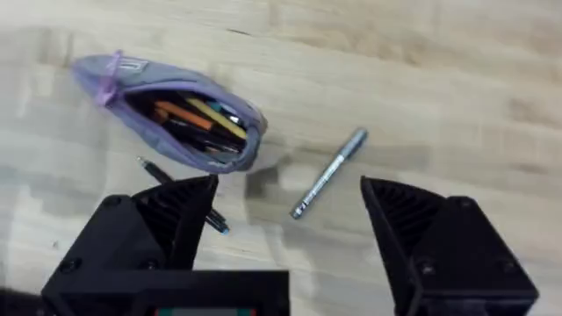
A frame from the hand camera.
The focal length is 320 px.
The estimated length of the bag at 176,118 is 224 mm.
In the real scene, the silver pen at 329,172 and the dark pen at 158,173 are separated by 215 mm, point to point.
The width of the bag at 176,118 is 86 mm.
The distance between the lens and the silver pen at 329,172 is 397 mm.
